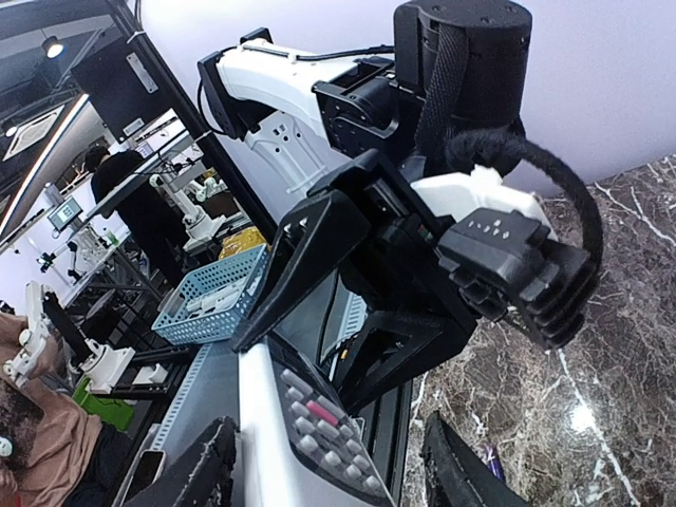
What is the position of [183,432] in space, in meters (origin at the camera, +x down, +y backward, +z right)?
(0.320, -0.561, -0.259)

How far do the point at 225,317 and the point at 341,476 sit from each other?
0.629 metres

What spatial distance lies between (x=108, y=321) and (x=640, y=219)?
3.058 metres

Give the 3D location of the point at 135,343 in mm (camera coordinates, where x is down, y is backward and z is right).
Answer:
(731, -2615, -1569)

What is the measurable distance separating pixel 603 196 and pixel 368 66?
0.479 meters

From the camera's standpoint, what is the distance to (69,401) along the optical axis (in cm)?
73.9

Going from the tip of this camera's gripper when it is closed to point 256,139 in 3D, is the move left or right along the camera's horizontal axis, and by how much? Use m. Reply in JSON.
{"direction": "left", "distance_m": 0.088}

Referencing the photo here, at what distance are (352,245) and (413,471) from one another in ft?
1.029

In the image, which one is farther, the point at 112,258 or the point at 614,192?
the point at 112,258

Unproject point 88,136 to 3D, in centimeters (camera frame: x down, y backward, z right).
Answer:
(-148.0, -371.5, -302.2)

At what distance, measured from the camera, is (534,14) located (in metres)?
0.414

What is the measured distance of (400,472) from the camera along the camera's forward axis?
33.9cm

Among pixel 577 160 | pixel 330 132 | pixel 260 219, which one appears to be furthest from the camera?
pixel 260 219

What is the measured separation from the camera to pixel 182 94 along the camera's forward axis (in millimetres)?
623

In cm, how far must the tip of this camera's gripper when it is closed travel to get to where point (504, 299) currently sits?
7.0

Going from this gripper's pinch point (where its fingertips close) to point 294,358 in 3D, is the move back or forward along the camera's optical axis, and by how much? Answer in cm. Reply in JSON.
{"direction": "forward", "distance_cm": 5.0}

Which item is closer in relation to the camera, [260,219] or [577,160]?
[577,160]

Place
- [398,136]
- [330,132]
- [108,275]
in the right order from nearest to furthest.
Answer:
[398,136], [330,132], [108,275]

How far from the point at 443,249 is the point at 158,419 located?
71.7 cm

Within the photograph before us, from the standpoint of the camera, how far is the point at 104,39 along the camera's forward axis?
318.1cm

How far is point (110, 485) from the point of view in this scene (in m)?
0.558

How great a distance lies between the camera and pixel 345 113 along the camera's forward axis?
0.237 metres

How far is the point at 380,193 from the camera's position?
0.153 meters

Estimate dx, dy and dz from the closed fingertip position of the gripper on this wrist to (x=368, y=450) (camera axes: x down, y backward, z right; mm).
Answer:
(180, -290, 47)

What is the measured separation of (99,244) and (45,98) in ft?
7.778

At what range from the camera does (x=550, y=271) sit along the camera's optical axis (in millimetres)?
80
